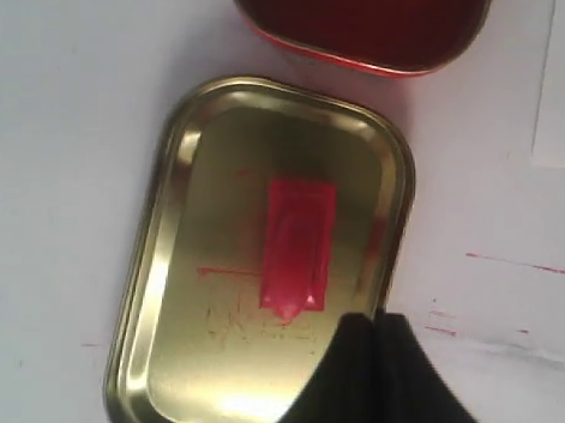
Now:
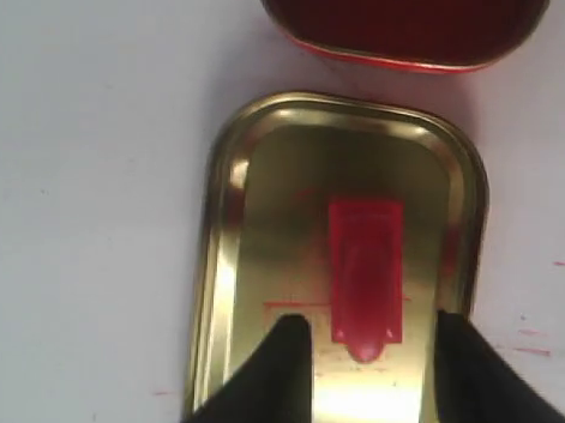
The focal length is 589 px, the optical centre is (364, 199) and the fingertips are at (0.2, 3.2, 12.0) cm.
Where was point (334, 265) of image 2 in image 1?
[268, 236]
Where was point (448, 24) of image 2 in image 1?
[395, 33]
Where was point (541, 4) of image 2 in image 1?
[475, 27]
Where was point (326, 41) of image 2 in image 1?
[286, 34]
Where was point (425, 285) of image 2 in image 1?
[350, 266]
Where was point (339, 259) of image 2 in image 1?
[273, 230]
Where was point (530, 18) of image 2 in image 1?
[466, 37]
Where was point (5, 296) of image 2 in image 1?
out of view
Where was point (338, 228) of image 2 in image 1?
[276, 202]
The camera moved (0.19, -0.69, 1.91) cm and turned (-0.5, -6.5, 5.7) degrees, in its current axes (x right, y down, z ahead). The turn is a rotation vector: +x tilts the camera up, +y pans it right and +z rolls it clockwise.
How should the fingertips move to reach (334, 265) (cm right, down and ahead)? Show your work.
Same point in image 1: (268, 236)
Lens distortion: small
With the camera's turn undone = (268, 236) rotated by (0.5, 6.5, -5.7) degrees = (339, 236)
Disparity in y = 236 − 265 = -29 px
Pixels from centre = 236 − 199 = 37 px
Depth = (focal length × move down − pixels from centre × move ahead) / disparity = (589 × (-0.69) − 37 × 1.91) / (-29) = (-406.41 − 70.67) / (-29) = -477.08 / (-29) = 16.5 cm
Right of the camera = (x − centre x) × depth / focal length = (334 − 364) × 16.5 / 589 = -0.8 cm
Down from the camera = (y − centre y) × depth / focal length = (265 − 199) × 16.5 / 589 = 1.8 cm
From the fingertips = (right, down, depth) − fingertips = (-0.8, 1.8, 16.5) − (0.2, 3.2, 12.0) = (-1.0, -1.4, 4.5) cm
Between the fingers? no
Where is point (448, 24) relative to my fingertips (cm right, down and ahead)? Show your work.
Same point in image 1: (395, 33)
Lens distortion: small
With the camera's turn undone = (395, 33) rotated by (0.5, 6.5, -5.7) degrees = (446, 20)
Disparity in y = 20 − 24 = -4 px, too small to triangulate
Estimated depth ≈ 17.1 cm
Right of the camera = (x − centre x) × depth / focal length = (448 − 364) × 17.1 / 589 = 2.4 cm
Down from the camera = (y − centre y) × depth / focal length = (24 − 199) × 17.1 / 589 = -5.1 cm
From the fingertips = (right, down, depth) − fingertips = (2.4, -5.1, 17.1) − (0.2, 3.2, 12.0) = (2.2, -8.3, 5.1) cm
Between the fingers? no
